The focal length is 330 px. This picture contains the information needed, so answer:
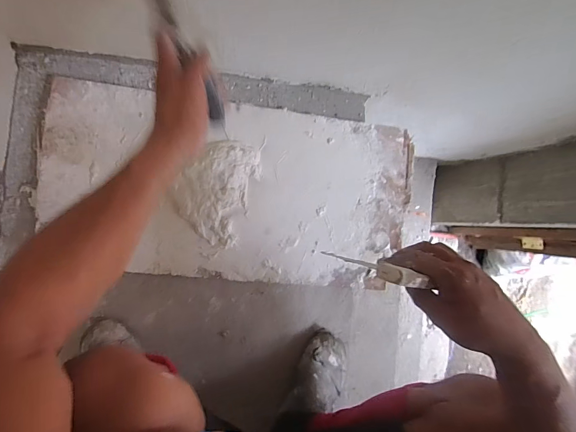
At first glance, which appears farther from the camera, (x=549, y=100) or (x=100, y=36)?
(x=549, y=100)

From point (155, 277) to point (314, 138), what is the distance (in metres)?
0.437

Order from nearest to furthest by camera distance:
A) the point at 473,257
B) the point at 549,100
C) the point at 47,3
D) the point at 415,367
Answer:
the point at 47,3 → the point at 549,100 → the point at 415,367 → the point at 473,257

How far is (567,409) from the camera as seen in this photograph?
0.332 meters

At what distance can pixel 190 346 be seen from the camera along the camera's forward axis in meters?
0.670

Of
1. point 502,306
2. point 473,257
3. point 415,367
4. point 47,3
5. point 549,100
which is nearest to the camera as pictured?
point 502,306

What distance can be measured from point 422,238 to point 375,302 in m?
0.425

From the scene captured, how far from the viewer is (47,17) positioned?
571mm

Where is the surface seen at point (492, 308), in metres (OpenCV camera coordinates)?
(0.202, 0.092, 0.347)

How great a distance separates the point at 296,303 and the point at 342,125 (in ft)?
1.307

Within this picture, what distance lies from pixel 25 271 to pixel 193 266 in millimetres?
399

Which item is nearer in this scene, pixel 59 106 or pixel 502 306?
pixel 502 306

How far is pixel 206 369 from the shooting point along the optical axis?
67.8 cm

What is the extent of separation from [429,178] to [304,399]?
38.13 inches

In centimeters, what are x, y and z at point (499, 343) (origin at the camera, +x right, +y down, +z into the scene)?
(20.6, 12.5, 34.2)

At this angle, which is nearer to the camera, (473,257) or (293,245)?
(293,245)

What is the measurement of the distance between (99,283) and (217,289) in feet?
1.257

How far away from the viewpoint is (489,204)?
1291 millimetres

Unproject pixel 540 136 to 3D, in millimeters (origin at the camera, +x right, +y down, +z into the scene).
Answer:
(729, -230, 1022)

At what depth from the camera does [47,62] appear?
2.018ft

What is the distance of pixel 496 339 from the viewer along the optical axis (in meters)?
0.343

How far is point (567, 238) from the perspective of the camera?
1.160 meters

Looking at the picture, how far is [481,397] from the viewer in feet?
1.298
